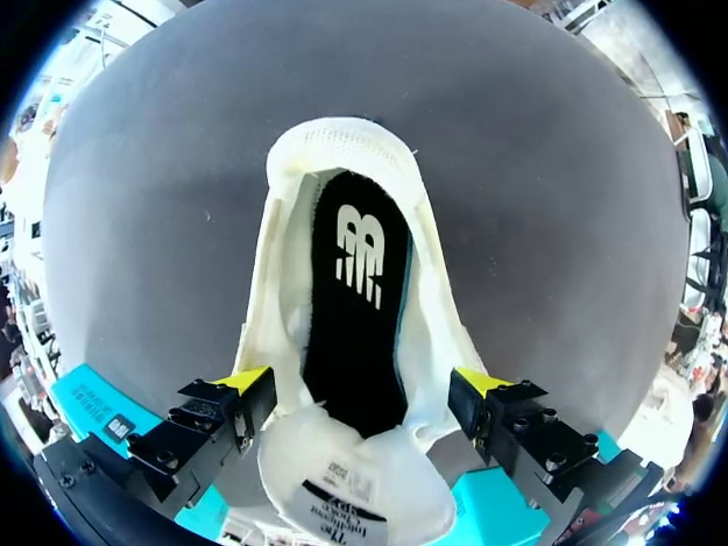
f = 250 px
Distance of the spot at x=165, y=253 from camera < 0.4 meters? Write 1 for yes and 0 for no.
1
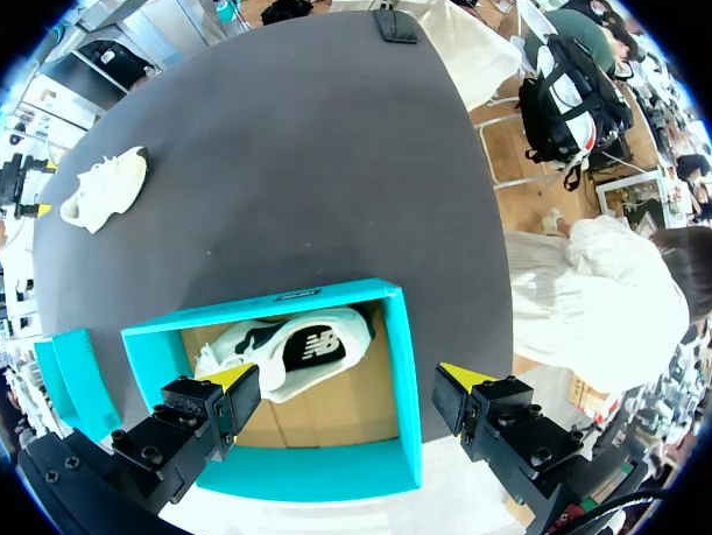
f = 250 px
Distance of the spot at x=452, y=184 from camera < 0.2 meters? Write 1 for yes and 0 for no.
0
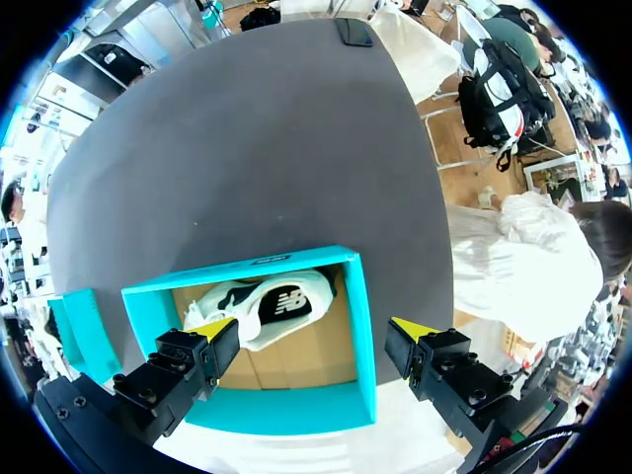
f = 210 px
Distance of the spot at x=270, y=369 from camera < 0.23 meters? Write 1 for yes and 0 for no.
0
